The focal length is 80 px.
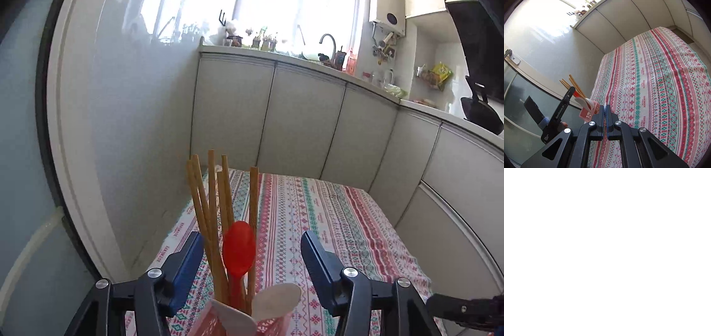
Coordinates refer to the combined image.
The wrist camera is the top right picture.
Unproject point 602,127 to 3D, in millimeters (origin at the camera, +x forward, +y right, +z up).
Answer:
(78, -3, -43)

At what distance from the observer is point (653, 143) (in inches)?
1.85

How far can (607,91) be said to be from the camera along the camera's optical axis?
399 millimetres

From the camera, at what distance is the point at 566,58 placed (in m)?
0.650

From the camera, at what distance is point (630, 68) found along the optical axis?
37.2 cm

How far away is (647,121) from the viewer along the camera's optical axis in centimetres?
20.2

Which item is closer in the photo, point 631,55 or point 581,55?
point 631,55

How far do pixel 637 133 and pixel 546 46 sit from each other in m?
0.822

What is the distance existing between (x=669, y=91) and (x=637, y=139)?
8.54 inches

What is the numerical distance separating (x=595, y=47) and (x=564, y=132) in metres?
1.145

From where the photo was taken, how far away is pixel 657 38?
31.5 centimetres

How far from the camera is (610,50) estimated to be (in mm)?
1080

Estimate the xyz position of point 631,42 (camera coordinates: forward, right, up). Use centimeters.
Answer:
(47.3, 18.9, 31.9)

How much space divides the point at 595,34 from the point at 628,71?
2.760ft

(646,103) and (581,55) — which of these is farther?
(581,55)

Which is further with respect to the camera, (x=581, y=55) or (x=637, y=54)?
(x=581, y=55)

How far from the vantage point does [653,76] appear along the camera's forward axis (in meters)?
0.261

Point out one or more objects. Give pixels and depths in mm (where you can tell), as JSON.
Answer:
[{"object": "glass door", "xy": [521, 97]}, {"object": "tablecloth", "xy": [652, 77], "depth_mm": 259}, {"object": "holder", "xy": [588, 112]}]
